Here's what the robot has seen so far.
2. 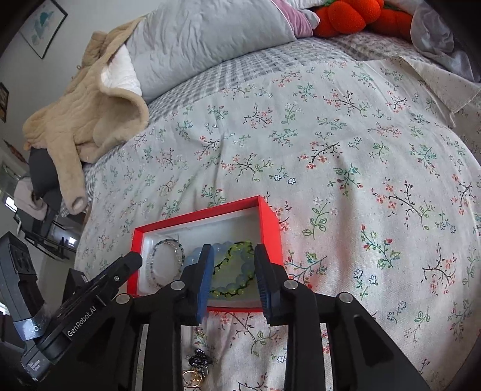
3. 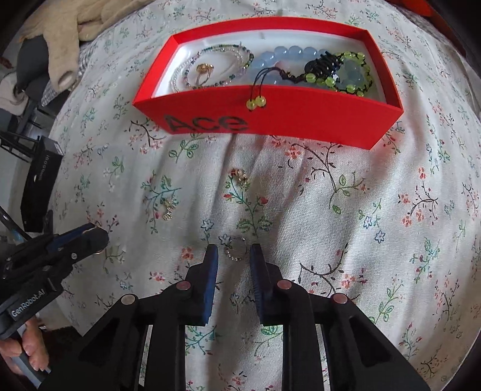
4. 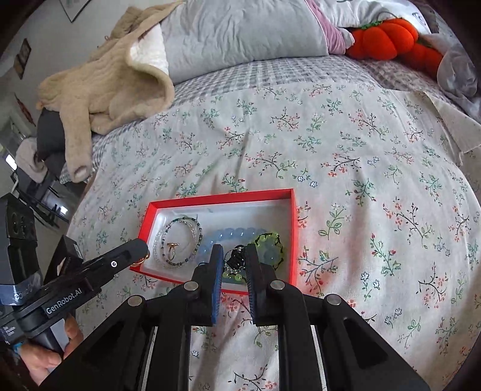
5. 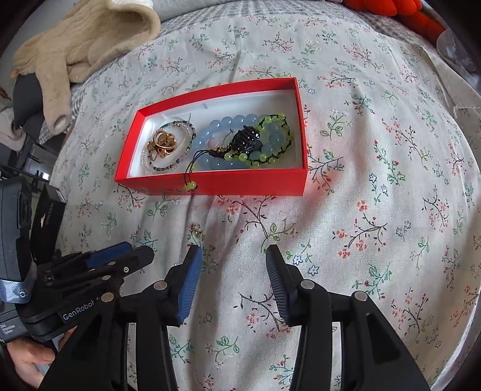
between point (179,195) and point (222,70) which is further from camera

point (222,70)

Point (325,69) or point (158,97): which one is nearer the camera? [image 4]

point (325,69)

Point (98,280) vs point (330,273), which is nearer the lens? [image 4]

point (98,280)

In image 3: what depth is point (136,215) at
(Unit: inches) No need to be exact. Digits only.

6

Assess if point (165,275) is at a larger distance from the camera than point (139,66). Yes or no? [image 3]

No.

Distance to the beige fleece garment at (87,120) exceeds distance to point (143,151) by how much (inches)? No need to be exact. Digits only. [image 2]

9

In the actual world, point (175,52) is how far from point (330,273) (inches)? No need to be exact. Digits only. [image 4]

32

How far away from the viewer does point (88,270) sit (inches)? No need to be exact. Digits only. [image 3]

6

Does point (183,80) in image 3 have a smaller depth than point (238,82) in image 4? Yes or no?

Yes.

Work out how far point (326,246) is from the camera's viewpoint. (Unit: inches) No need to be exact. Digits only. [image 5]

6

